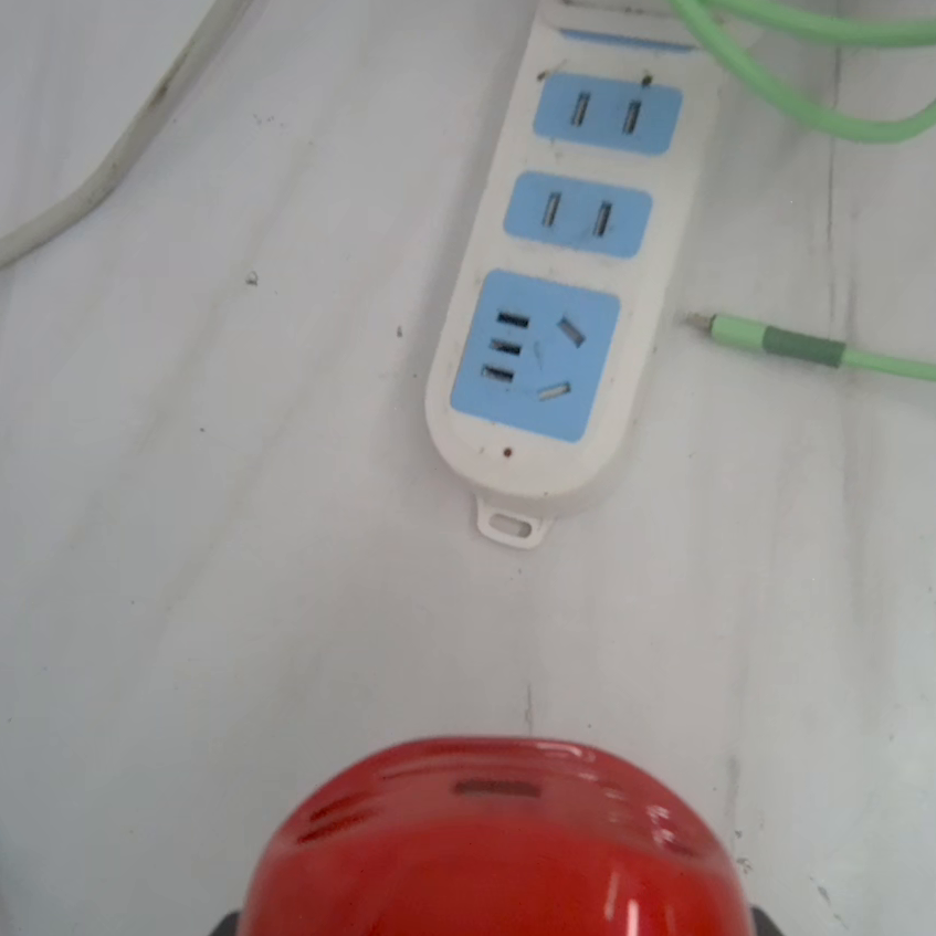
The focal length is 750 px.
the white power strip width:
0.049 metres
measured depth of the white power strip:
0.174 metres
